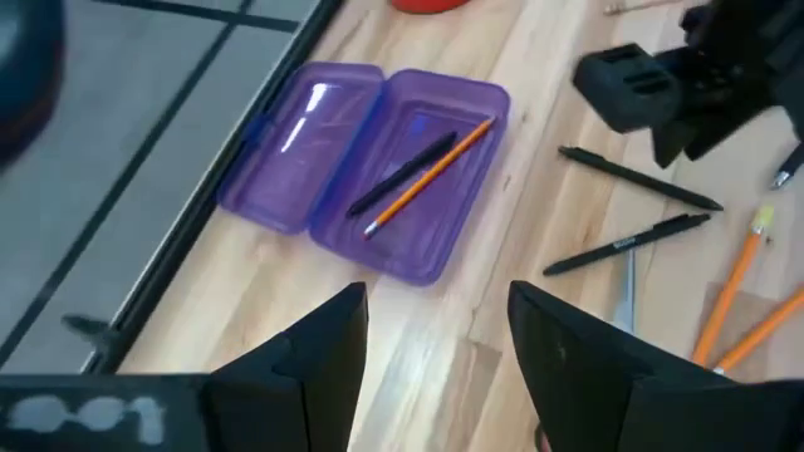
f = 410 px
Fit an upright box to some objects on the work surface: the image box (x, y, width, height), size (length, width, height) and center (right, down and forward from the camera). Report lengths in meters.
1. purple plastic pencil case: [219, 63, 291, 222]; [0.280, 0.217, 0.036]; [-0.053, -0.081, 0.440] m

